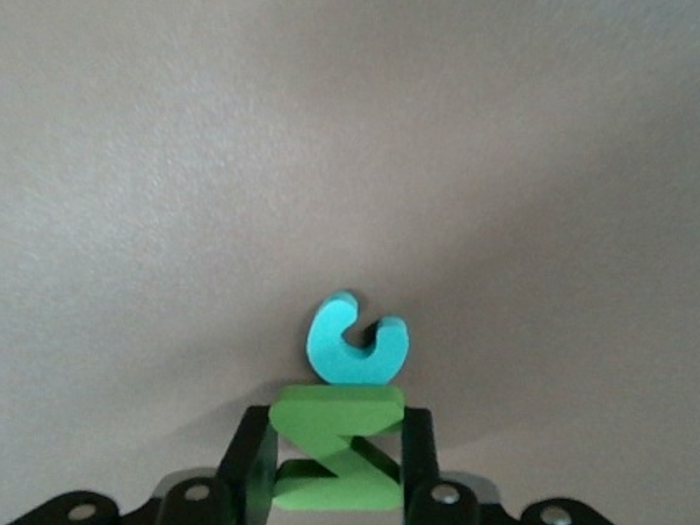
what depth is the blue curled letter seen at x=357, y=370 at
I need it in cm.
15.7 cm
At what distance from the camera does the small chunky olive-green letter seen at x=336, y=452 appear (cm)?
16.0 cm
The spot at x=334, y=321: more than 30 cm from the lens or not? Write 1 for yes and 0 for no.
0
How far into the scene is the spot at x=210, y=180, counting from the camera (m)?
0.158 m
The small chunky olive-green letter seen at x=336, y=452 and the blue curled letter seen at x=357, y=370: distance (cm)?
2.1 cm
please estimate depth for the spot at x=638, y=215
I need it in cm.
15.5 cm
